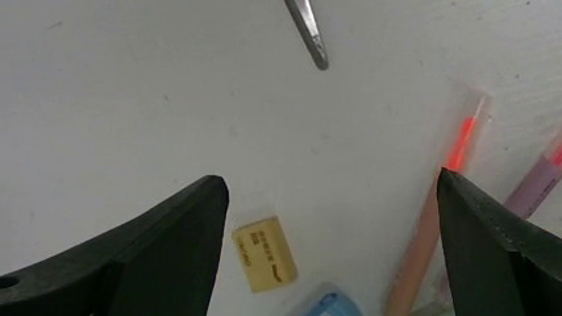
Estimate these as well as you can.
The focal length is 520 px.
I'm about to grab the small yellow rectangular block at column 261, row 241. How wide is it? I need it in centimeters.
About 2.4 centimeters
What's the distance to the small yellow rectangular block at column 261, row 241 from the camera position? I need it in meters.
About 0.251 meters
